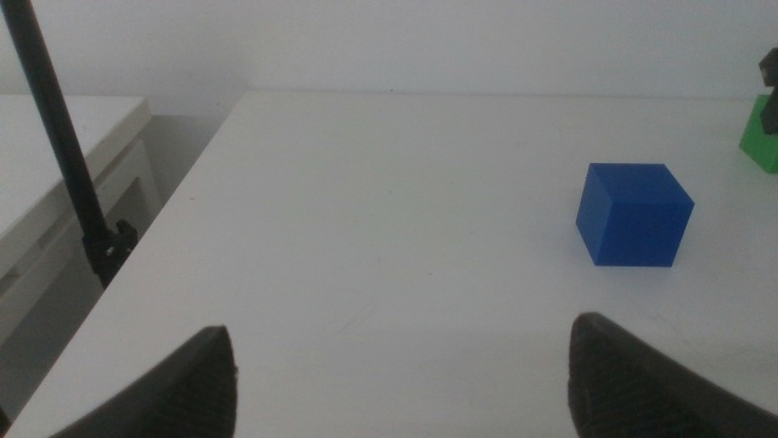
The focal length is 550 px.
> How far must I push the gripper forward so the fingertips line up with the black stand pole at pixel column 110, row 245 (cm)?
32.5 cm
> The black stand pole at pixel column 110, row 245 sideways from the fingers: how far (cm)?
left: 23.7 cm
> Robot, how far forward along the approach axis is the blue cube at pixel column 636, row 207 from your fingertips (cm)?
21.0 cm
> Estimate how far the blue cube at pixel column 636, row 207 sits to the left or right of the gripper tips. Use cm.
right: 14.5 cm
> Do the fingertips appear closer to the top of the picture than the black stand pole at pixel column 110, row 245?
no
